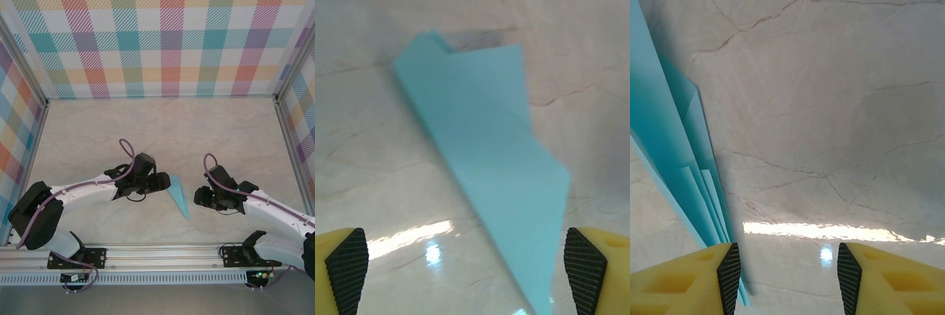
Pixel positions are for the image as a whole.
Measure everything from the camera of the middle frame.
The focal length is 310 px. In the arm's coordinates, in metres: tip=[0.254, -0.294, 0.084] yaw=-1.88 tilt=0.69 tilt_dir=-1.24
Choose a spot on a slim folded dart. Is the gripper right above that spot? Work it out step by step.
Slim folded dart: at (490, 164)
Where the gripper would land: (386, 192)
Gap right in the picture ≈ 0.062 m
Gap up in the picture ≈ 0.007 m
Picture right, in the arm's axes = (cos(yaw), sin(yaw)) = (cos(-1.88), sin(-1.88)) = (-0.304, -0.953)
Picture up, in the arm's axes = (-sin(yaw), cos(yaw)) = (0.953, -0.304)
Move = gap right * picture right + gap up * picture up = 0.062 * (-0.304, -0.953) + 0.007 * (0.953, -0.304) = (-0.012, -0.061) m
New position = tip + move = (0.254, -0.294) + (-0.012, -0.061) = (0.242, -0.355) m
Distance to move = sqrt((-0.012)^2 + (-0.061)^2) = 0.062 m
Lined up (within 0.02 m)? 0.062 >= 0.02, so no
